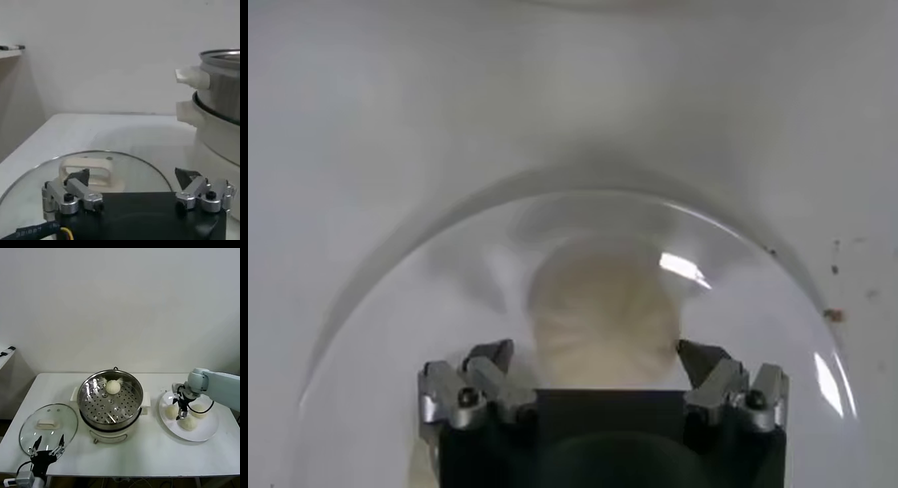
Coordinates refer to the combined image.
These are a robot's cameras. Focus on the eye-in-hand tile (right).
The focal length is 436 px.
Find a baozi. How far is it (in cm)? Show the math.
Position in the image: (605, 319)
Edges: (528, 312), (680, 312)
Apparent span = 680 − 528 = 152 px
Physical span ≈ 8.8 cm
Depth = focal length × physical span / apparent span = 436 × 8.8 / 152 = 25.2 cm
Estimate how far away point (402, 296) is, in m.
0.227
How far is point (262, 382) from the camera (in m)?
0.230
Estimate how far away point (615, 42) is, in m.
0.260
